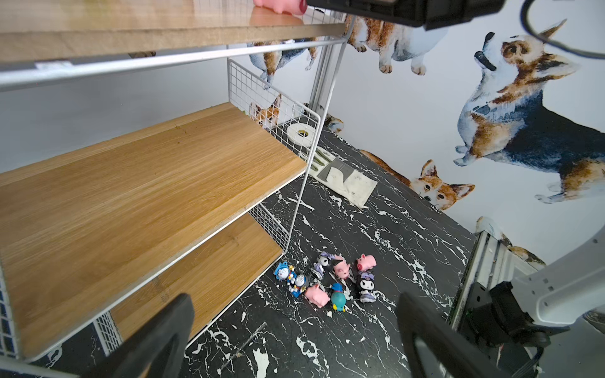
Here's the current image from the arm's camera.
fingertips to the pink pig at (x=366, y=261), forward component along the approach axis only, in millimeters? Format: JSON
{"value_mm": 289}
Which side would I find the pink pig at (x=366, y=261) on relative to my fingers, left or right? Format: JSON
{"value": "right"}
